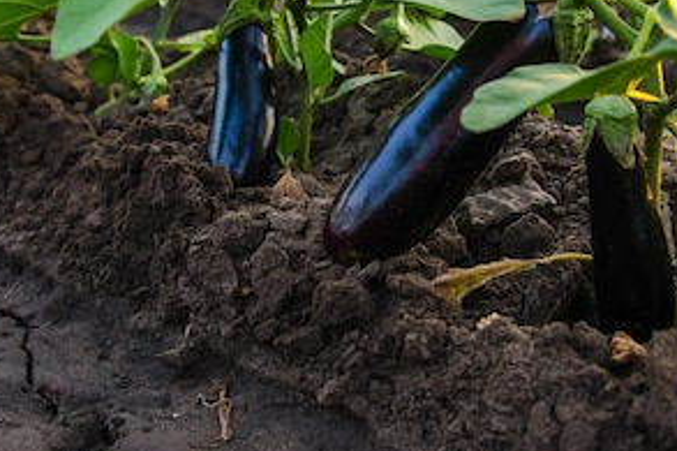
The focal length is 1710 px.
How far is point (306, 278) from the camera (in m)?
0.971
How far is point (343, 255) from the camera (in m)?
0.960
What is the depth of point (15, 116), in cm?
130.5
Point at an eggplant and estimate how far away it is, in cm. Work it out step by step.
Location: (433, 146)
Opposite edges: (343, 262), (537, 10)
Size in the image = sqrt((537 - 343)^2 + (262 - 10)^2) = 318 px
Physical size: about 17.5 cm
Distance from the camera = focal length * physical size / size in the image = 1710 * 17.5 / 318 = 94.1 cm
